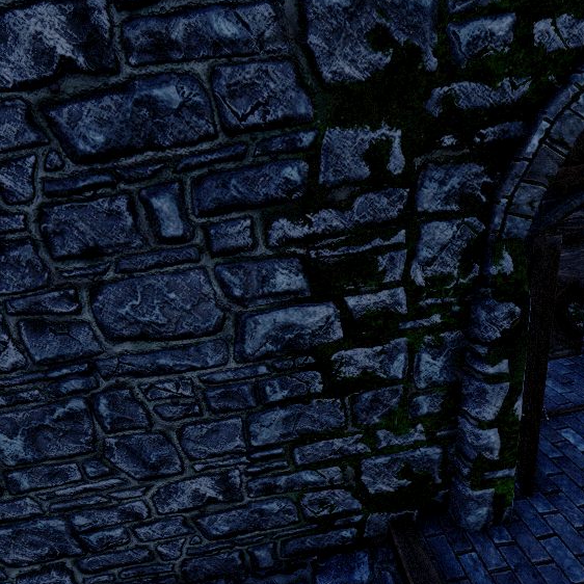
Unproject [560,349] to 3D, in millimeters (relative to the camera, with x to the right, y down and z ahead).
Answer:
(4462, 974, 5649)

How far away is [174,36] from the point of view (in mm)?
1935

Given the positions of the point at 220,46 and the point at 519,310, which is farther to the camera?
the point at 519,310

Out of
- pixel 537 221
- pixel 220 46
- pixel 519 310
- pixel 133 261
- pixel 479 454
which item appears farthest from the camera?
pixel 537 221

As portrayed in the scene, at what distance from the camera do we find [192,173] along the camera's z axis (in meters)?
2.15

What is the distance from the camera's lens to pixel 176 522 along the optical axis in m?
3.02

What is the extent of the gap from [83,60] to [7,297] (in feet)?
5.30

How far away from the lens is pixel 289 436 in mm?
2851

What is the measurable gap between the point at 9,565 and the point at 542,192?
219 inches

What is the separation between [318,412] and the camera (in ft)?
9.19

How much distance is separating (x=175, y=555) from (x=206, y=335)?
242 centimetres

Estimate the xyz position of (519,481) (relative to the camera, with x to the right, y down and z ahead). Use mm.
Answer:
(2406, 2021, 3534)

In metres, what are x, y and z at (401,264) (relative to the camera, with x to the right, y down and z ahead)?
(0.80, -0.20, 2.48)

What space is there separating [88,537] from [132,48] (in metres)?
3.98

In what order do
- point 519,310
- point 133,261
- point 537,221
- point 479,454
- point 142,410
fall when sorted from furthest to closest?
1. point 537,221
2. point 479,454
3. point 142,410
4. point 519,310
5. point 133,261

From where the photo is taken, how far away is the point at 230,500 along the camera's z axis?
3004 mm

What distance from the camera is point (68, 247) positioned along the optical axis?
2207 mm

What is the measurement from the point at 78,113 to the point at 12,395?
2.13 meters

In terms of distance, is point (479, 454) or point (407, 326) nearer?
point (407, 326)

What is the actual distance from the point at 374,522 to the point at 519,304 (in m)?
2.49

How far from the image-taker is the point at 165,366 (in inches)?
99.8

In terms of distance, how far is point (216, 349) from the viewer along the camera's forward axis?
2.54m

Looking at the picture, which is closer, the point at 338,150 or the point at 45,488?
the point at 338,150
